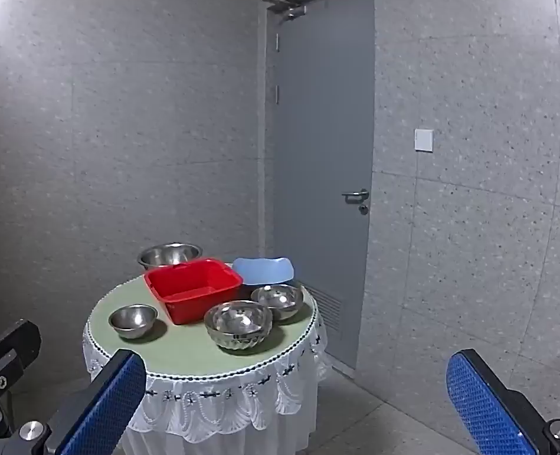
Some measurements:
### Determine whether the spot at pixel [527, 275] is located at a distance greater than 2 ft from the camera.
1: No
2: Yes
2

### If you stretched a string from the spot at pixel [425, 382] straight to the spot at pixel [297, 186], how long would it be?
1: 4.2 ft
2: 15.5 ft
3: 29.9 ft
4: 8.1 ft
1

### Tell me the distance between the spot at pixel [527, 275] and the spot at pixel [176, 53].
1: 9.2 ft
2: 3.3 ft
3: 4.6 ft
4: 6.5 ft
4

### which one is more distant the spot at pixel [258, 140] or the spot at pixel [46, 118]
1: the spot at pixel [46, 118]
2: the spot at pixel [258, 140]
2

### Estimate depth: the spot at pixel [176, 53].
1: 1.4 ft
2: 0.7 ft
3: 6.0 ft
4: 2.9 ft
3

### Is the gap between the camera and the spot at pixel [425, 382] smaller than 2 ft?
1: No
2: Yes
1

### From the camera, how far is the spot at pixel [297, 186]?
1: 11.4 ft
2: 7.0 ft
2

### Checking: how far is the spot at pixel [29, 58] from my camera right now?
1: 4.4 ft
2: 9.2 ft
1

